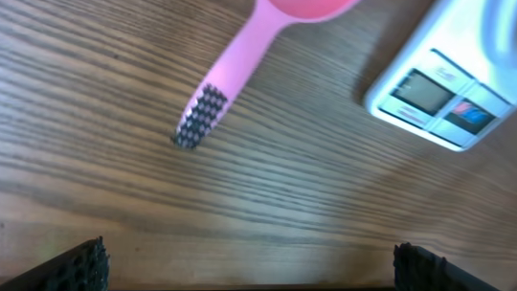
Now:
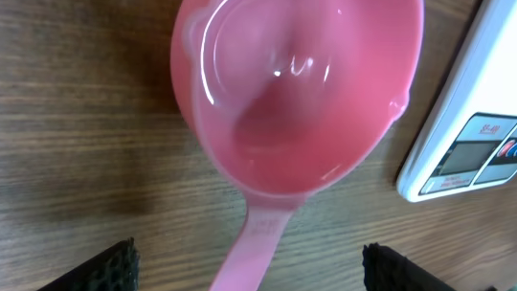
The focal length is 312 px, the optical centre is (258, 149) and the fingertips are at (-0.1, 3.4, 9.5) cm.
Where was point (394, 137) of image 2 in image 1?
[371, 54]
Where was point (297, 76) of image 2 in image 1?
out of view
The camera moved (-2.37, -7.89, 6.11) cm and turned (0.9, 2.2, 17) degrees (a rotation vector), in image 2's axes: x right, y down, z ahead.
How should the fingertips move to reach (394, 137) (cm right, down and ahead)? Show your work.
Match in image 1: (371, 54)
Lens distortion: small
Without the rotation = (371, 54) rotated by (-0.9, -2.2, -17) degrees = (326, 34)
Parallax in y = 34 - 137 = -103 px
Pixels from centre = 34 - 149 = -115 px
Depth = (focal length × move down - pixels from centre × move ahead) / parallax = (312 × (-7.89) - (-115) × 6.11) / (-103) = (-2461.68 - (-702.65)) / (-103) = -1759.03 / (-103) = 17.1 cm
Right of the camera = (x - centre x) × depth / focal length = (394 - 258) × 17.1 / 312 = 7.5 cm
Down from the camera = (y - centre y) × depth / focal length = (137 - 149) × 17.1 / 312 = -0.7 cm
Offset = (right, down, depth) - fingertips = (7.5, -0.7, 17.1) - (-0.1, 3.4, 9.5) = (7.6, -4.1, 7.6) cm
Would the fingertips close on that exact spot? no
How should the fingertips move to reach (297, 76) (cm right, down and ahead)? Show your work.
Match in image 1: out of view, so can't triangulate
Estimated depth ≈ 10.9 cm
Right of the camera = (x - centre x) × depth / focal length = (297 - 258) × 10.9 / 312 = 1.4 cm
Down from the camera = (y - centre y) × depth / focal length = (76 - 149) × 10.9 / 312 = -2.6 cm
Offset = (right, down, depth) - fingertips = (1.4, -2.6, 10.9) - (-0.1, 3.4, 9.5) = (1.5, -6.0, 1.4) cm
Would the fingertips close on that exact spot? no
